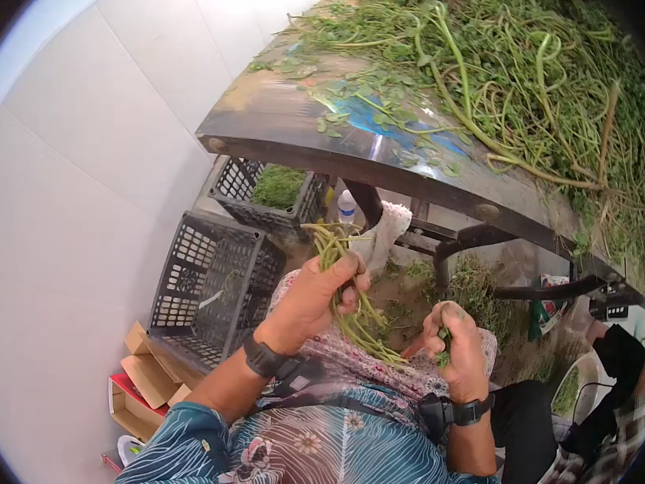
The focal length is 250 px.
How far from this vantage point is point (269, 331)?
0.255 m

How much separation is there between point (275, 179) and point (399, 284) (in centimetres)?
66.7

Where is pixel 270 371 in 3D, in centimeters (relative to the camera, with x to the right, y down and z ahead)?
(-6.0, 15.0, 25.6)

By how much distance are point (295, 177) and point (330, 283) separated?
832mm

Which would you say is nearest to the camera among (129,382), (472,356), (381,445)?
(381,445)

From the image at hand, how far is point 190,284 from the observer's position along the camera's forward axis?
892mm

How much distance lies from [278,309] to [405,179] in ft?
0.625

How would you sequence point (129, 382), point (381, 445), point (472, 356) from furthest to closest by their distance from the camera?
point (129, 382), point (472, 356), point (381, 445)

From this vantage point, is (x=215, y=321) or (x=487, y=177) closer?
(x=487, y=177)

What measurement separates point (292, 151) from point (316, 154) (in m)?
0.028

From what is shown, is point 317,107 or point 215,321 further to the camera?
point 215,321

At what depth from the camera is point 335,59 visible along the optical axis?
293 mm

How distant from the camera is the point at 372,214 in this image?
1.685 ft

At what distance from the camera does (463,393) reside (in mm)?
236

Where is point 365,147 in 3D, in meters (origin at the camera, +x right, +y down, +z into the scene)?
(0.044, -0.097, 0.239)

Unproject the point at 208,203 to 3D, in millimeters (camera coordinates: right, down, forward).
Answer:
(-558, -191, 1119)

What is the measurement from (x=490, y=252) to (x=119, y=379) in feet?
5.600

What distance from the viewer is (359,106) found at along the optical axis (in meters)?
0.258

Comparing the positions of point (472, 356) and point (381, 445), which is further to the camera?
point (472, 356)

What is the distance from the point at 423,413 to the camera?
0.257 metres

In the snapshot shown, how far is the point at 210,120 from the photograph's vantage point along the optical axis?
0.913 feet

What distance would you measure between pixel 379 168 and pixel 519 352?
1147mm

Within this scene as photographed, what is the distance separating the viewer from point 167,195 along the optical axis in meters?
0.972
